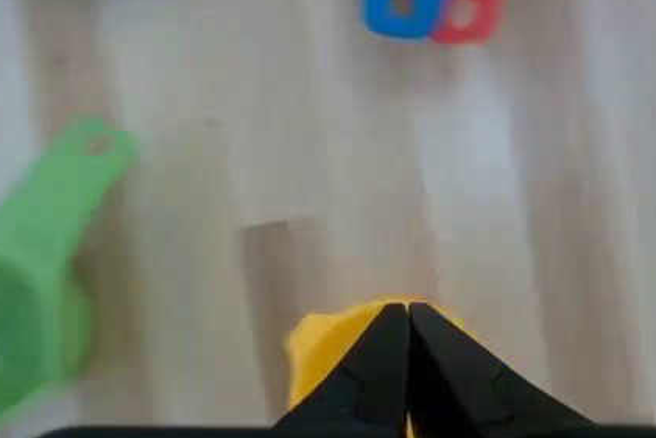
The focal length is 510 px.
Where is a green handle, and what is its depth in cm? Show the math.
Location: (35, 228)
Endpoints: (11, 255), (124, 132)
Apparent size = √((124 - 11)² + (255 - 132)²) = 167 px
Physical size ≈ 6.6 cm
Distance = focal length · physical size / apparent size = 510 · 6.6 / 167 = 20.2 cm
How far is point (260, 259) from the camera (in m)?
0.232
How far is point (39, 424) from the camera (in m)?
0.234
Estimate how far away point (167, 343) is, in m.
0.233
